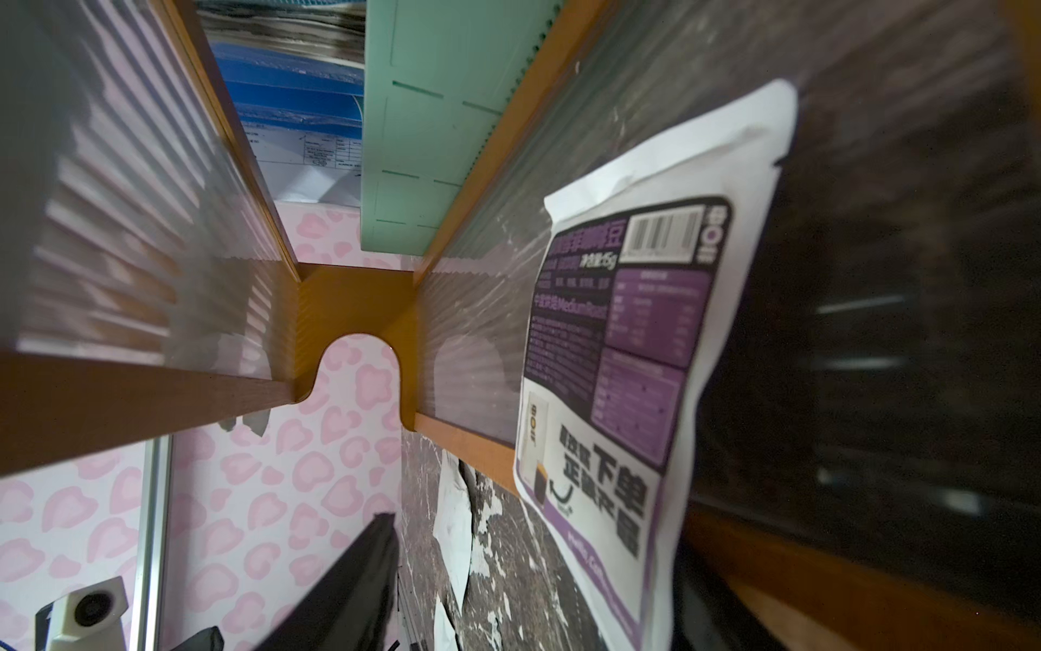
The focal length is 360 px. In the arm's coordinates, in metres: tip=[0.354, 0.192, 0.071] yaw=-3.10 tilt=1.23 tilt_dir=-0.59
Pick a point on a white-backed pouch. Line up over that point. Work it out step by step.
White-backed pouch: pixel (659, 220)
Where the gripper would land: (580, 523)
Error right in the image ≈ 0.032 m
Error up in the image ≈ 0.072 m
Image right, in the arm's axes = (cos(yaw), sin(yaw)) = (cos(-3.10), sin(-3.10)) = (-0.999, -0.042)
Image up, in the arm's axes = (-sin(yaw), cos(yaw)) = (0.042, -0.999)
Move = error right × image right + error up × image up = 0.032 × (-0.999, -0.042) + 0.072 × (0.042, -0.999) = (-0.029, -0.073) m
New position = tip + move = (0.354, 0.192) + (-0.029, -0.073) = (0.325, 0.119) m
Length of the move = √((-0.029)² + (-0.073)²) = 0.079 m
Lined up before the move (within 0.02 m)? 0.079 ≥ 0.02, so no
